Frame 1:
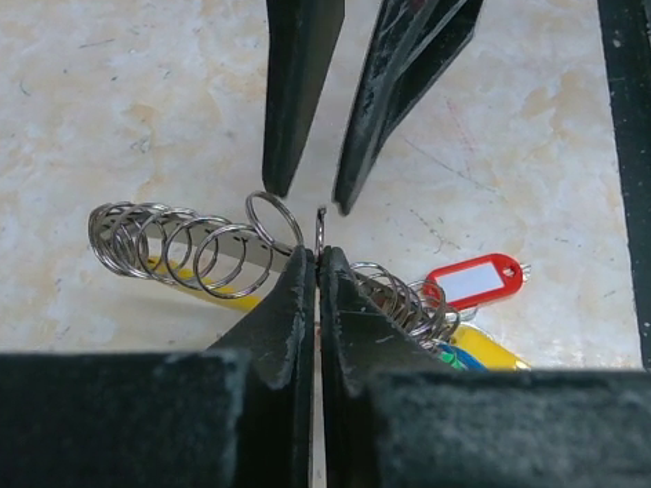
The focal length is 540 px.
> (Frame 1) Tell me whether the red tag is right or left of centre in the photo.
Right
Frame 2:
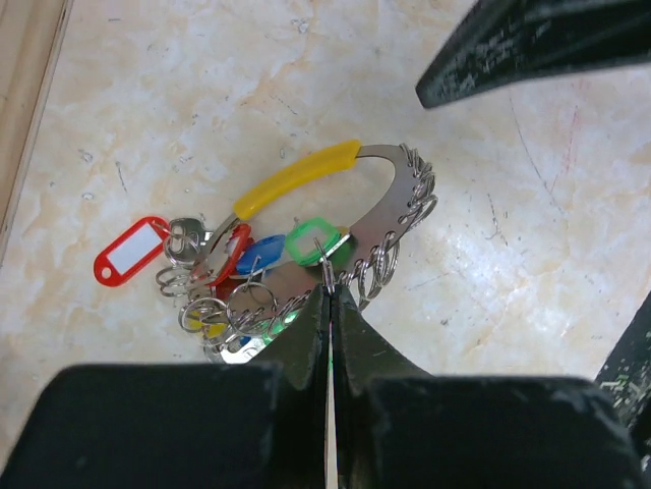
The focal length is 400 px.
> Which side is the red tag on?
Left
